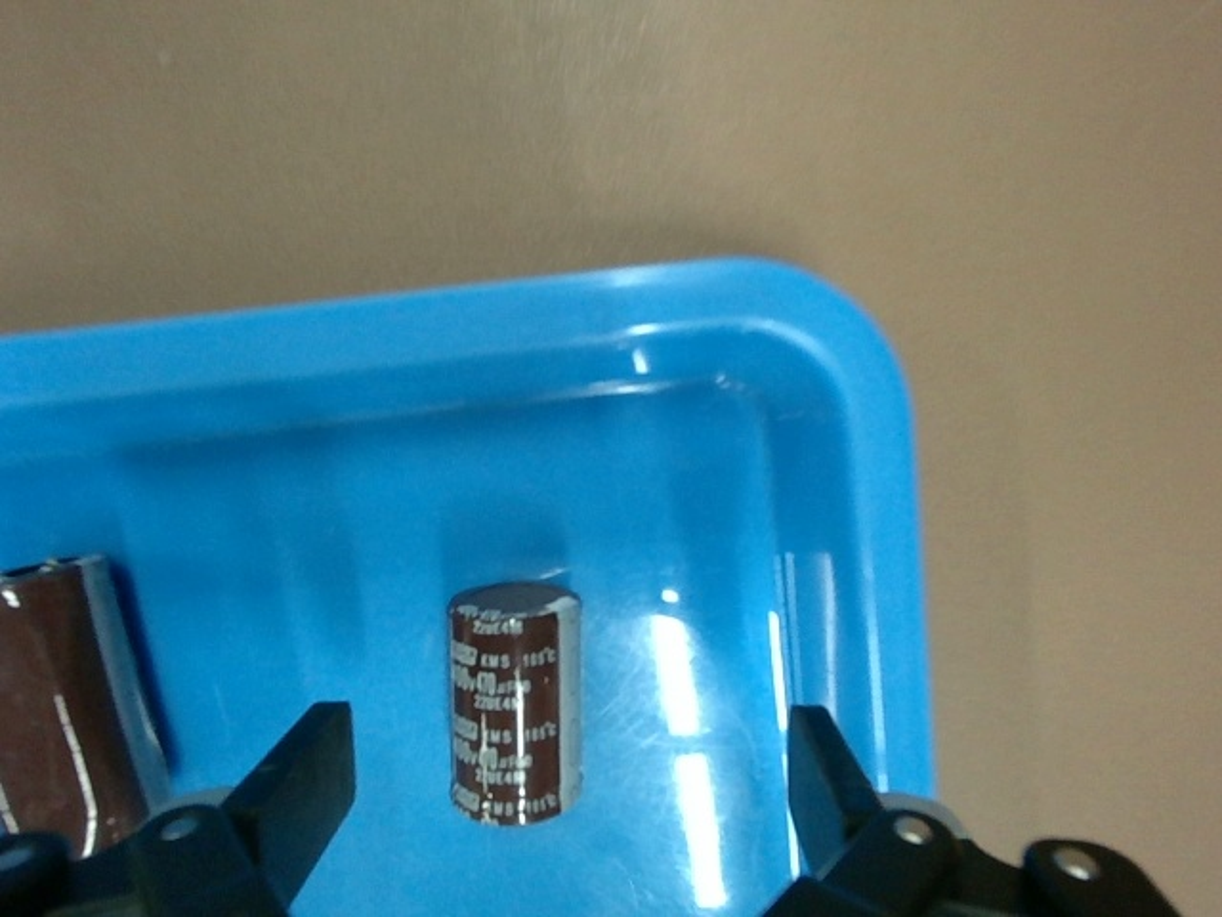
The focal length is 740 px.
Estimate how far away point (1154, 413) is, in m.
0.187
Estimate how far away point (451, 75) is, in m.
0.167
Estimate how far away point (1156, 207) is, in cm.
18.1
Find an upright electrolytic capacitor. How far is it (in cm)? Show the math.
Location: (514, 703)
Edge pixels: (514, 581), (514, 826)
Size in pixels = 826 − 581 = 245 px
Actual size ≈ 5.2 cm
Depth = focal length × actual size ÷ size in pixels = 740 × 5.2 ÷ 245 = 15.7 cm
